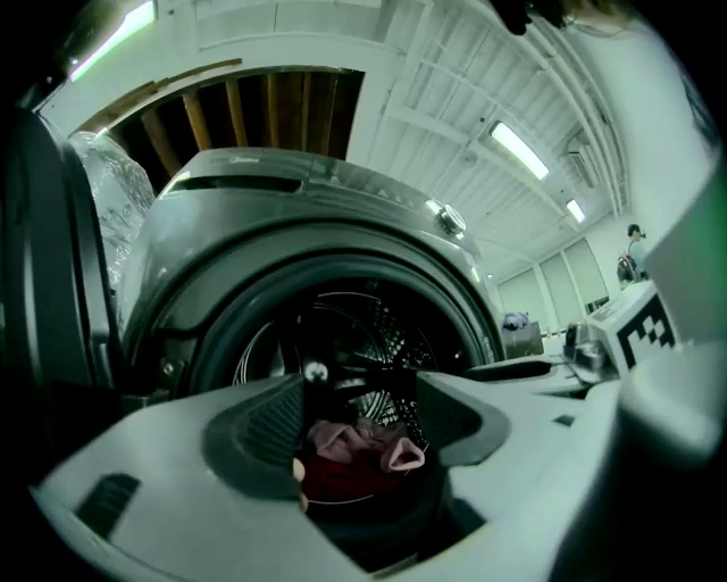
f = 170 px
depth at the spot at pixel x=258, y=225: 0.151 meters
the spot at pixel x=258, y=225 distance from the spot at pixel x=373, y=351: 0.585 meters
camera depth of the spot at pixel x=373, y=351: 0.631 meters
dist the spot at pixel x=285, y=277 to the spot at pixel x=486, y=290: 0.329 meters
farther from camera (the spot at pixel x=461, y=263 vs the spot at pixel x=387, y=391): the spot at pixel x=387, y=391
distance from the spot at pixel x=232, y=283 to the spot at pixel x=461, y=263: 0.321 meters
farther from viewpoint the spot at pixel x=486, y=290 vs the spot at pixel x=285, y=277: the spot at pixel x=486, y=290
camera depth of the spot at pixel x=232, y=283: 0.137 meters
